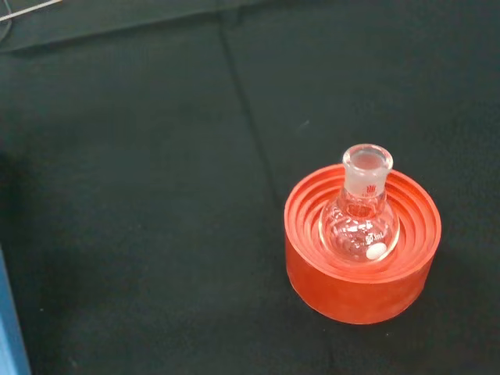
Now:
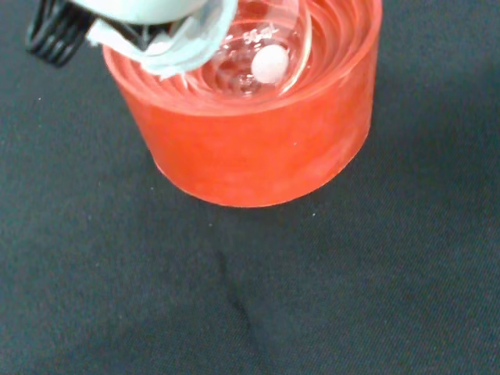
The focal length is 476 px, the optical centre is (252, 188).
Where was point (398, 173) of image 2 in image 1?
[440, 316]
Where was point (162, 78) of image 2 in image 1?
[311, 244]
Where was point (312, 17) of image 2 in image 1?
[399, 220]
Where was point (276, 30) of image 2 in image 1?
[380, 230]
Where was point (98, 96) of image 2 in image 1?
[255, 230]
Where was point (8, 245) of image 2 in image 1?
[205, 321]
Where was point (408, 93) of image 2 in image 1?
[451, 263]
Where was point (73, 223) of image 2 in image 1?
[243, 314]
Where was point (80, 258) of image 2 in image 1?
[248, 337]
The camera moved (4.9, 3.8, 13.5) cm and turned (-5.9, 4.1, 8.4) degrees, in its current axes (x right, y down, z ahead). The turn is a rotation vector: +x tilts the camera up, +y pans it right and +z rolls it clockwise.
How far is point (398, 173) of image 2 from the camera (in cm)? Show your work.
Same point in image 1: (440, 316)
Lens distortion: small
Without the rotation = (440, 316) rotated by (5.9, -4.1, -8.4) degrees = (411, 237)
Shift in y = 237 − 173 = 64 px
Pixels from centre = 237 − 188 = 49 px
Depth = (focal length × move down − pixels from centre × move ahead) / shift = (476 × 3.8 − 49 × 13.5) / 64 = (1808.8 − 661.5) / 64 = 1147.3 / 64 = 17.9 cm
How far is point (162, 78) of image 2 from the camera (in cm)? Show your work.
Same point in image 1: (311, 244)
Lens distortion: small
Without the rotation = (311, 244) rotated by (5.9, -4.1, -8.4) degrees = (280, 188)
Shift in x = 280 − 162 = 118 px
Pixels from centre = 280 − 252 = 28 px
Depth = (focal length × move right − pixels from centre × move ahead) / shift = (476 × 4.9 − 28 × 13.5) / 118 = (2332.4 − 378) / 118 = 1954.4 / 118 = 16.6 cm
